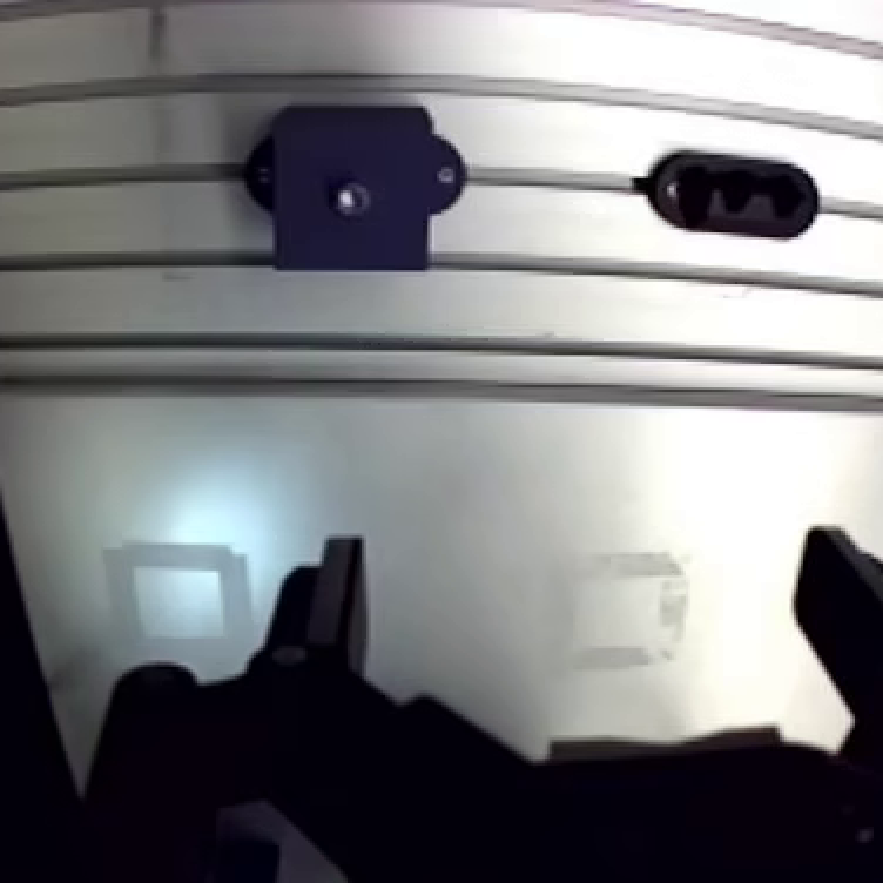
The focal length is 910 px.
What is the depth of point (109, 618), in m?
0.588
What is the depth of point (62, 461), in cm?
53.2
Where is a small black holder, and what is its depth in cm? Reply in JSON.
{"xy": [353, 170], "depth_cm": 40.8}
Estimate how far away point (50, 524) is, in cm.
55.2
